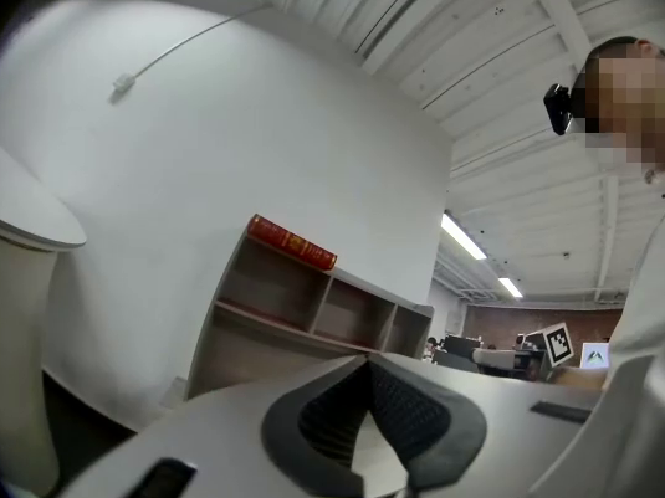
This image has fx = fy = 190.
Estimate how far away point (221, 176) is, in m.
0.569
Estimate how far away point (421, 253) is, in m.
1.061
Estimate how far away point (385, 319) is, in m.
0.767
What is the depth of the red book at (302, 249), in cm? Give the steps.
Actual size ≈ 26.6 cm
Edge pixels: (249, 223), (333, 265)
Size in pixels = √((333 - 249)² + (265 - 223)²) = 94 px
Depth = focal length × actual size / size in pixels = 190 × 26.6 / 94 = 53.8 cm
